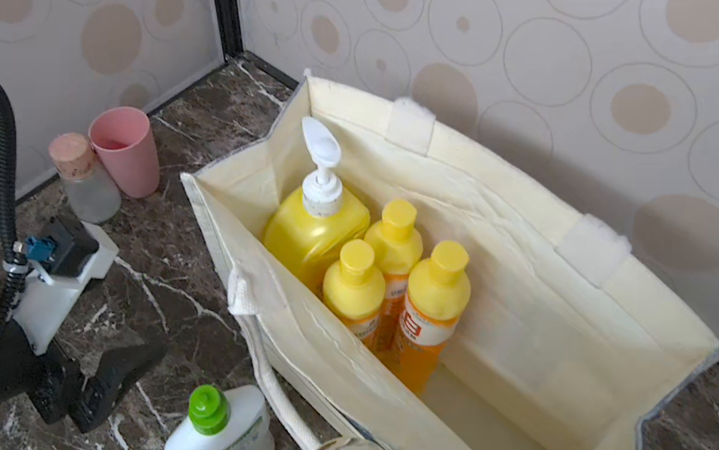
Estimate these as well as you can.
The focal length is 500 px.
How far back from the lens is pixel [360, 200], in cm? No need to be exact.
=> 51 cm
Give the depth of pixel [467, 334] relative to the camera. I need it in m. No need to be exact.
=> 0.55 m
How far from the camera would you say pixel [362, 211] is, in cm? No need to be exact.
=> 45 cm
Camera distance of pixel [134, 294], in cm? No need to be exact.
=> 62 cm
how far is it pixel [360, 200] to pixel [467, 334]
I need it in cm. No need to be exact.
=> 18 cm
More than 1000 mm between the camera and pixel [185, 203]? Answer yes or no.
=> No
